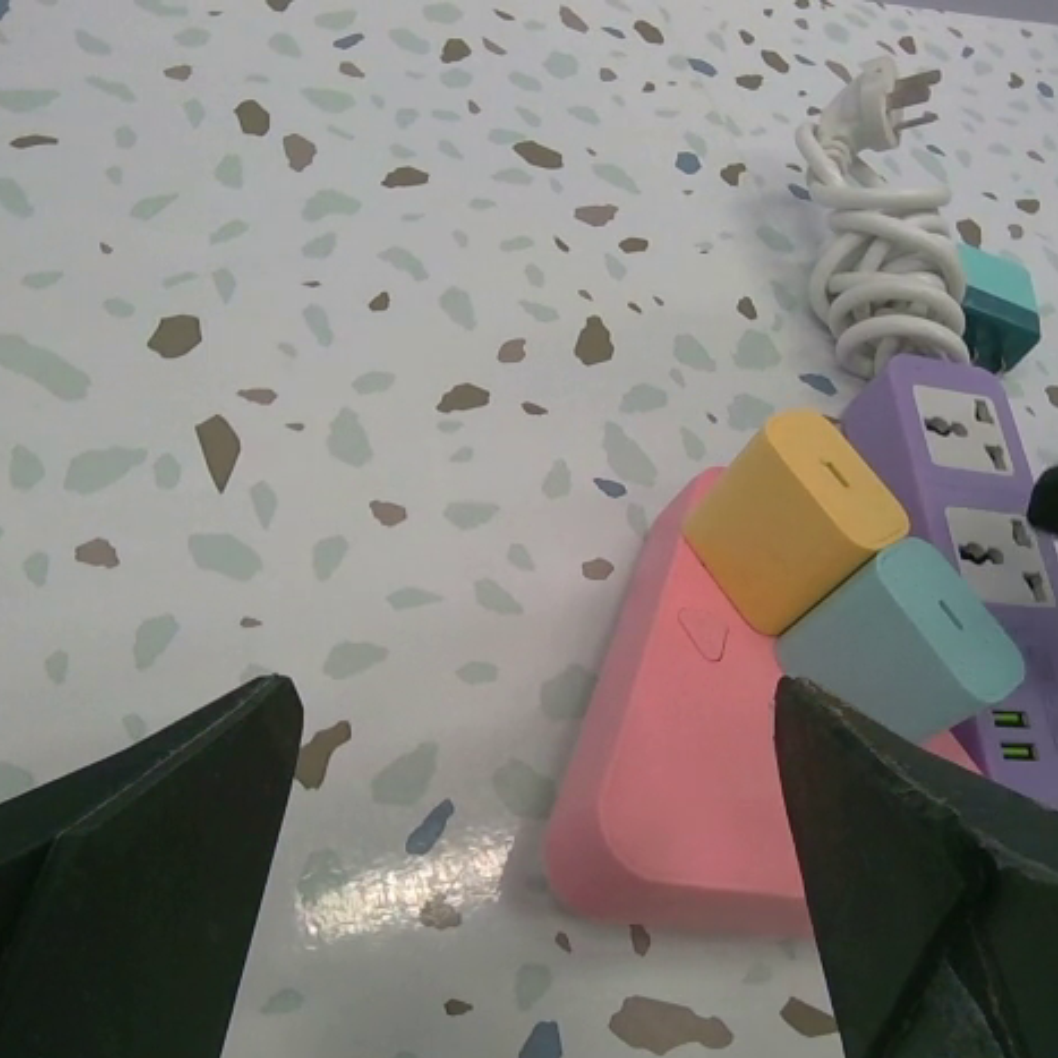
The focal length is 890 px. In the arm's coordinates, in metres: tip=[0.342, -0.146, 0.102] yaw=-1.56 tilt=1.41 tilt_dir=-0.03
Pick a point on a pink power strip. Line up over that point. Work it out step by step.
Pink power strip: pixel (671, 769)
Where the gripper would land: (458, 835)
Error right in the picture ≈ 0.042 m
Error up in the picture ≈ 0.008 m
Picture right, in the arm's axes = (cos(yaw), sin(yaw)) = (cos(-1.56), sin(-1.56)) = (0.011, -1.000)
Picture up, in the arm's axes = (-sin(yaw), cos(yaw)) = (1.000, 0.011)
Move = error right × picture right + error up × picture up = 0.042 × (0.011, -1.000) + 0.008 × (1.000, 0.011) = (0.008, -0.042) m
New position = tip + move = (0.342, -0.146) + (0.008, -0.042) = (0.350, -0.188) m
Distance to move = √(0.008² + (-0.042)²) = 0.043 m
Lined up to begin with (within 0.02 m)? 0.043 ≥ 0.02, so no
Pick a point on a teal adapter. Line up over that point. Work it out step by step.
Teal adapter: pixel (902, 640)
Where the gripper would land: (458, 835)
Error right in the picture ≈ 0.089 m
Error up in the picture ≈ 0.032 m
Picture right, in the arm's axes = (cos(yaw), sin(yaw)) = (cos(-1.56), sin(-1.56)) = (0.011, -1.000)
Picture up, in the arm's axes = (-sin(yaw), cos(yaw)) = (1.000, 0.011)
Move = error right × picture right + error up × picture up = 0.089 × (0.011, -1.000) + 0.032 × (1.000, 0.011) = (0.033, -0.089) m
New position = tip + move = (0.342, -0.146) + (0.033, -0.089) = (0.375, -0.235) m
Distance to move = √(0.033² + (-0.089)²) = 0.095 m
Lined up to begin with (within 0.02 m)? 0.095 ≥ 0.02, so no
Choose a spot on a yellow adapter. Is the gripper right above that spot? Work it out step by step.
Yellow adapter: pixel (796, 519)
Where the gripper would land: (458, 835)
Error right in the picture ≈ 0.067 m
Error up in the picture ≈ 0.061 m
Picture right, in the arm's axes = (cos(yaw), sin(yaw)) = (cos(-1.56), sin(-1.56)) = (0.011, -1.000)
Picture up, in the arm's axes = (-sin(yaw), cos(yaw)) = (1.000, 0.011)
Move = error right × picture right + error up × picture up = 0.067 × (0.011, -1.000) + 0.061 × (1.000, 0.011) = (0.062, -0.066) m
New position = tip + move = (0.342, -0.146) + (0.062, -0.066) = (0.404, -0.212) m
Distance to move = √(0.062² + (-0.066)²) = 0.091 m
Lined up (within 0.02 m)? 0.091 ≥ 0.02, so no
